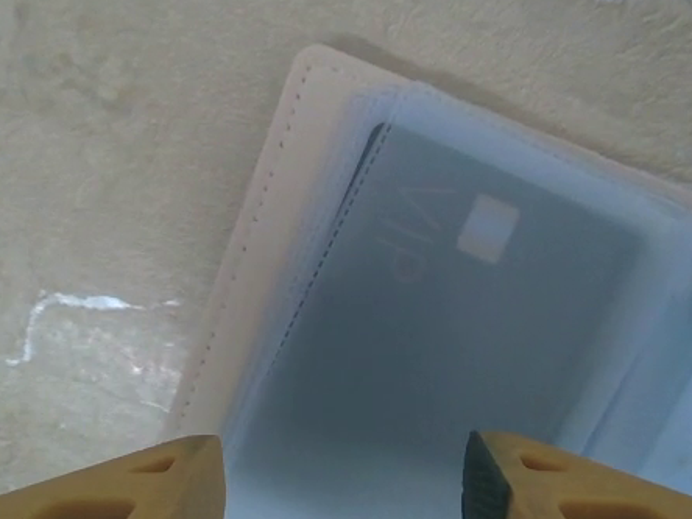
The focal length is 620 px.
In this image, the depth of the point at (192, 75) is roughly 0.120 m.
The distance from the camera to the point at (524, 499) is 0.072 m.
Along the camera's viewing axis, the point at (214, 231) is 0.123 m out.
The range from the camera to the grey card at pixel (504, 338) is 0.116 m.
From where the picture was taken, the point at (415, 172) is about 0.114 m away.
Taking depth into account, the point at (192, 75) and the card holder at pixel (257, 261) are 0.039 m apart.
The actual distance between the grey card at pixel (504, 338) and the point at (524, 499) is close to 0.047 m.
The Euclidean distance from the point at (218, 413) to the point at (214, 231) measures 0.037 m.
